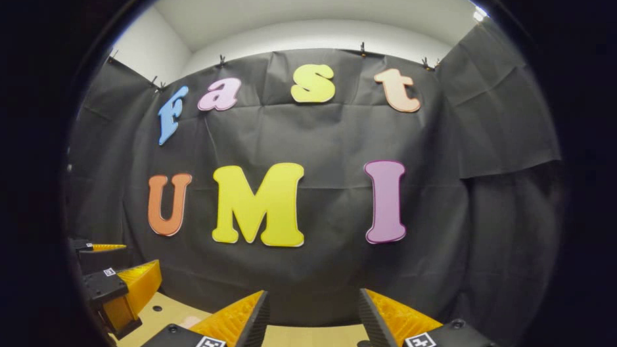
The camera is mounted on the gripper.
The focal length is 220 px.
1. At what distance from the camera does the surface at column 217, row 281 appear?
About 72.8 centimetres.
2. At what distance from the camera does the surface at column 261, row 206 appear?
About 77.7 centimetres.
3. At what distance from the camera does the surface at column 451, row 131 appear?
About 88.9 centimetres.
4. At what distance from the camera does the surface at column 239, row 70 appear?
About 100.9 centimetres.
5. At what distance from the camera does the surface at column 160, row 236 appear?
About 83.3 centimetres.
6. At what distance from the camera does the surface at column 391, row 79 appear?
About 93.1 centimetres.
